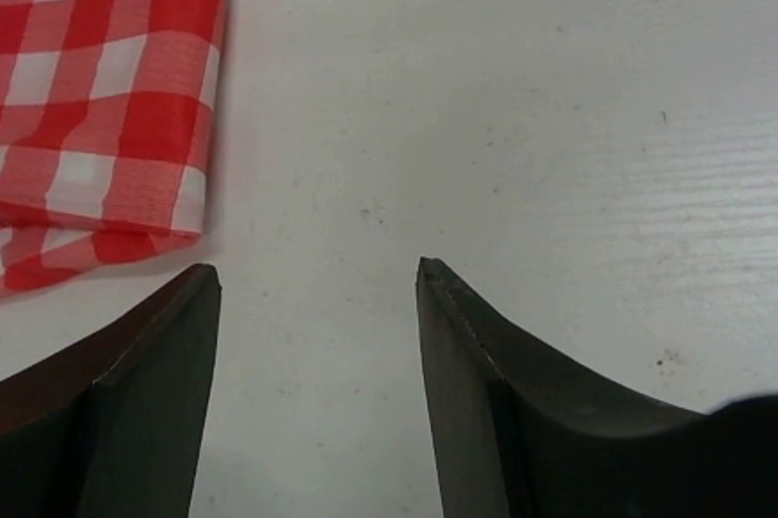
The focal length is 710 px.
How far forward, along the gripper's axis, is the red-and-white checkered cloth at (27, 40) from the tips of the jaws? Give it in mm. 210mm more.
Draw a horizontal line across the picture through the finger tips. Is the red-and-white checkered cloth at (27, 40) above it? Yes.
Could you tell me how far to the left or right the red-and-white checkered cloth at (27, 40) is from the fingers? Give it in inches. Roughly 6.1in left for the red-and-white checkered cloth at (27, 40).
